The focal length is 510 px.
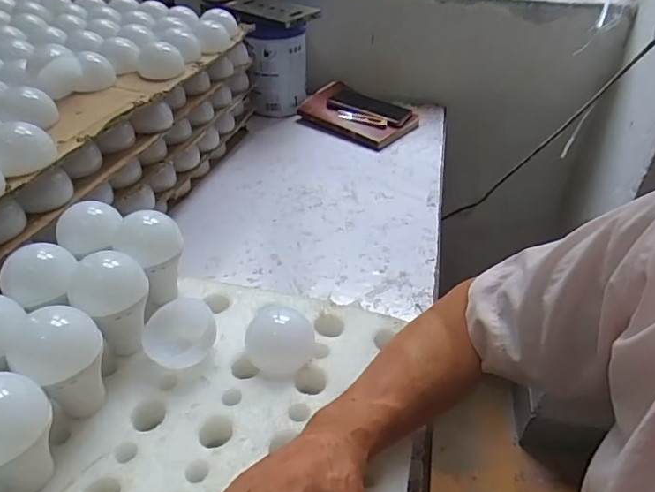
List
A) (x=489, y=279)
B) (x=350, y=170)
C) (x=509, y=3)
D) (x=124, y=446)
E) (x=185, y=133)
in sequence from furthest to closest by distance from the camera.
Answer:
(x=509, y=3) > (x=350, y=170) > (x=185, y=133) > (x=489, y=279) > (x=124, y=446)

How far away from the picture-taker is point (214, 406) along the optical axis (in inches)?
17.08

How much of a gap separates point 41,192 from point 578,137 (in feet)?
3.202

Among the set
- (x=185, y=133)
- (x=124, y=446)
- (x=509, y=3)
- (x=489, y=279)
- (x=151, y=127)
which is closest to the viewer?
(x=124, y=446)

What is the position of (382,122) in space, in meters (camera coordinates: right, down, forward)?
(0.107, -0.240, 0.989)

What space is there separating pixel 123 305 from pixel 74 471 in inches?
5.26

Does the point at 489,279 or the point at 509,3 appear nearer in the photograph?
the point at 489,279

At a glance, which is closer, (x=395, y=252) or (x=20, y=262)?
(x=20, y=262)

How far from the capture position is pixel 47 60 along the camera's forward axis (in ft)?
2.089

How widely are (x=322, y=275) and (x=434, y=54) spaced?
612 millimetres

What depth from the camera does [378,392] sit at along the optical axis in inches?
15.38

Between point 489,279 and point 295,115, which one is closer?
point 489,279

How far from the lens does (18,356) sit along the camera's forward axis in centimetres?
37.2

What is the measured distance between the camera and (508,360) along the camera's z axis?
40.2 cm

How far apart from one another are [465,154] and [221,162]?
1.899 ft

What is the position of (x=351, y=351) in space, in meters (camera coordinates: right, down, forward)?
(0.024, 0.103, 0.492)

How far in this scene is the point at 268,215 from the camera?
78.8 centimetres

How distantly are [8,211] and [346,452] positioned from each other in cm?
41.7

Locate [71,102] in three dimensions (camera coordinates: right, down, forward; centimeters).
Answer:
(-32.8, -18.3, 64.3)

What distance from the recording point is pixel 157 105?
27.78 inches

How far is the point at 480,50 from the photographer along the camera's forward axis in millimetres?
1035

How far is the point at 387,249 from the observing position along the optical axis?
0.727 metres

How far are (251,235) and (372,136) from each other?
0.361m
